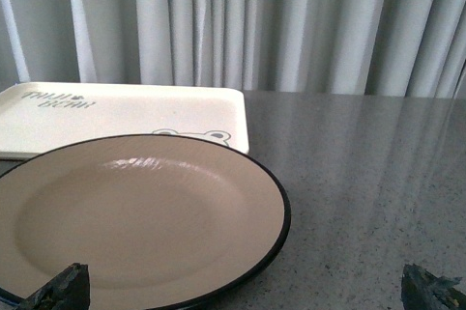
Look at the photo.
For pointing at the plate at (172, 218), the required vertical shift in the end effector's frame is down.
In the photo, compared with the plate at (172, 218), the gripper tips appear lower.
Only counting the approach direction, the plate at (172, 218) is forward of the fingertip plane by 17.5 centimeters.
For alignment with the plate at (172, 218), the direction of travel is left.
